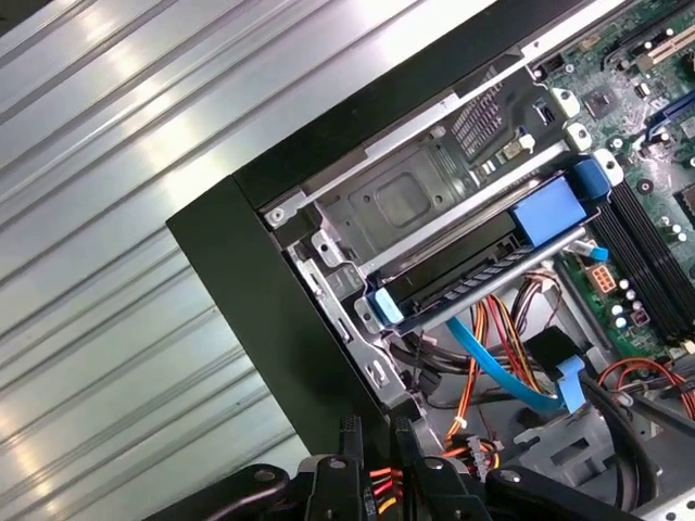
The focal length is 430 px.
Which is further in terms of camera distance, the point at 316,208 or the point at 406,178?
the point at 406,178

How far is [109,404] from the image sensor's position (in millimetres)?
370

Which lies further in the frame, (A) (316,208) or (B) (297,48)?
(B) (297,48)

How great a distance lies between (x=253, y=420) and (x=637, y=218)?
1.124 ft

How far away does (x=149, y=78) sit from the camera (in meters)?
0.360

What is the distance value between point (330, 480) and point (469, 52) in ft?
0.540

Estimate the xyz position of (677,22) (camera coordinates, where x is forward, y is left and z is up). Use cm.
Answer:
(31.3, -24.2, 17.9)

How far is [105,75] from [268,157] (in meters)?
0.278

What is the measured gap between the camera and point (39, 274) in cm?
37.2

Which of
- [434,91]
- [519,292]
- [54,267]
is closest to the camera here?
[434,91]

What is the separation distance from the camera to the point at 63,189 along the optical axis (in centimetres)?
36.8

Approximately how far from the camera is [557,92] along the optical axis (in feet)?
0.607

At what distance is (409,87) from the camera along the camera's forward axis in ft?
0.573

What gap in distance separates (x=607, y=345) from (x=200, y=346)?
33.1 cm

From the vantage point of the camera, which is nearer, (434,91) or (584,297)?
(434,91)

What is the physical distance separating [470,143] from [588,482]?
0.900 ft

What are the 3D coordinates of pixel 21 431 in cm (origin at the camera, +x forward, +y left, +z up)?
(37.4, 28.8, -14.6)

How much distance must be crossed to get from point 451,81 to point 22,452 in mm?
453

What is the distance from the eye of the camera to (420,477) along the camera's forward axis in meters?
0.100

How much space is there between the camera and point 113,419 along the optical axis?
370 mm

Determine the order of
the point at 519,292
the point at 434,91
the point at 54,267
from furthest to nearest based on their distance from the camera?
the point at 54,267 → the point at 519,292 → the point at 434,91

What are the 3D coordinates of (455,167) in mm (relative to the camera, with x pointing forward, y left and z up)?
(343, -86, 79)

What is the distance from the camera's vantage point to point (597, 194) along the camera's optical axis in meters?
0.183
